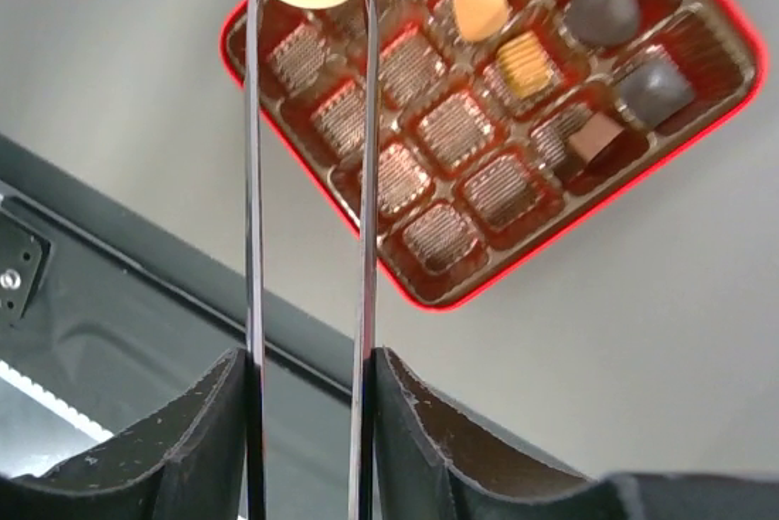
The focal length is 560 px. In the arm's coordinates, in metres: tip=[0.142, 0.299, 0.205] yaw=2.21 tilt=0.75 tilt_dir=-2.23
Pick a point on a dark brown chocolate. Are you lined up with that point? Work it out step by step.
Dark brown chocolate: pixel (604, 9)
Going straight down, the gripper lands at: (394, 270)
Offset right in the image ≈ 0.101 m
Offset up in the image ≈ 0.133 m
Image right, in the arm's axes = (cos(yaw), sin(yaw)) = (cos(2.21), sin(2.21)) = (-0.597, 0.803)
Image up, in the arm's axes = (-sin(yaw), cos(yaw)) = (-0.803, -0.597)
Move = offset right × image right + offset up × image up = 0.101 × (-0.597, 0.803) + 0.133 × (-0.803, -0.597) = (-0.167, 0.002) m
Goal = tip + move = (0.142, 0.299) + (-0.167, 0.002) = (-0.025, 0.301) m
Distance to move = √((-0.167)² + 0.002²) = 0.167 m
Lined up (within 0.02 m)? 0.167 ≥ 0.02, so no
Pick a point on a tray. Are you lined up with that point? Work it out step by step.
Tray: pixel (482, 179)
Going straight down, the gripper lands at: (394, 270)
Offset right in the image ≈ 0.049 m
Offset up in the image ≈ 0.054 m
Image right, in the arm's axes = (cos(yaw), sin(yaw)) = (cos(2.21), sin(2.21)) = (-0.597, 0.803)
Image up, in the arm's axes = (-sin(yaw), cos(yaw)) = (-0.803, -0.597)
Move = offset right × image right + offset up × image up = 0.049 × (-0.597, 0.803) + 0.054 × (-0.803, -0.597) = (-0.073, 0.007) m
Goal = tip + move = (0.142, 0.299) + (-0.073, 0.007) = (0.069, 0.306) m
Distance to move = √((-0.073)² + 0.007²) = 0.073 m
Lined up (within 0.02 m)? 0.073 ≥ 0.02, so no
